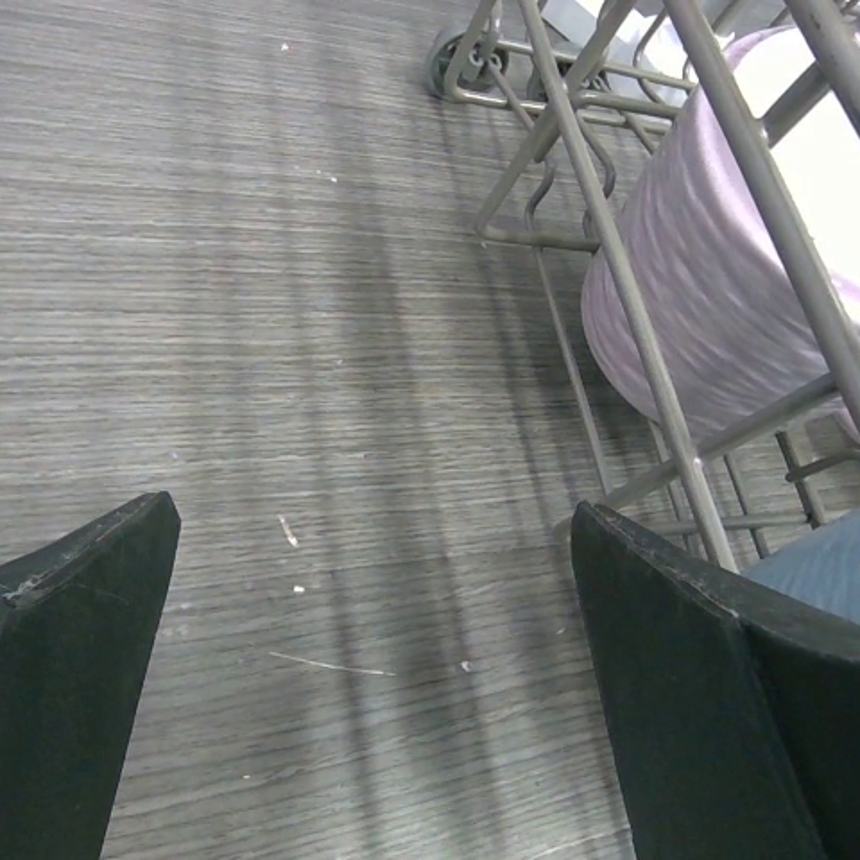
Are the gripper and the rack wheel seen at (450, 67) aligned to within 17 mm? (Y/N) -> N
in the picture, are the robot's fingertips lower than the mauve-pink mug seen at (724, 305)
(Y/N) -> Y.
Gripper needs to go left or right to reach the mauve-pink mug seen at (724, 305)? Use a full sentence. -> In the photo, the mauve-pink mug seen at (724, 305) is found to the right of the gripper.
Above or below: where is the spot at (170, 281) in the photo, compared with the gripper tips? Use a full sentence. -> The spot at (170, 281) appears above the gripper tips in the photo.
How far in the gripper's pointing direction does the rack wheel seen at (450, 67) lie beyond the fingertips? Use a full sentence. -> The approach depth from the fingertips to the rack wheel seen at (450, 67) is about 226 mm.
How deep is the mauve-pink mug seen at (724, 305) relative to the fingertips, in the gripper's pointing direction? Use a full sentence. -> Counting only the direction the gripper points, the mauve-pink mug seen at (724, 305) is ahead of the jaw tips by 56 mm.
